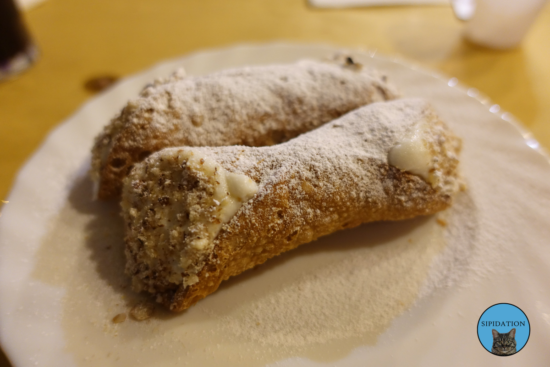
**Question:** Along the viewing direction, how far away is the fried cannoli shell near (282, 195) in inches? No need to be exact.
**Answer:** Maybe 7 inches.

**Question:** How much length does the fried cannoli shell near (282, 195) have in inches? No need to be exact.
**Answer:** Around 5 inches, longest side.

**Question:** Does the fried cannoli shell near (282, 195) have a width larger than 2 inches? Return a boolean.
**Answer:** false

